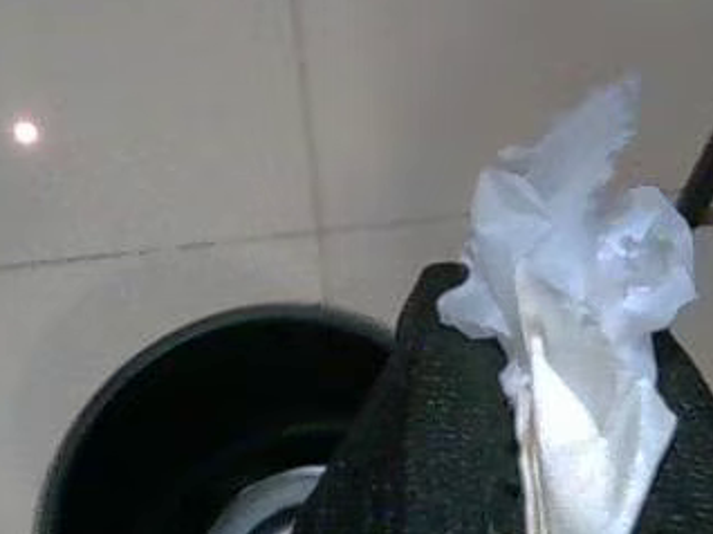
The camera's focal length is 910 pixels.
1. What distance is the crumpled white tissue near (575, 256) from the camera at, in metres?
About 0.074 m.
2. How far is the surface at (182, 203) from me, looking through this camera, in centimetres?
About 85.8 cm.
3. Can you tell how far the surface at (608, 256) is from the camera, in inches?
I'd say 2.9 in.
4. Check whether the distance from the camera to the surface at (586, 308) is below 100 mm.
Yes.
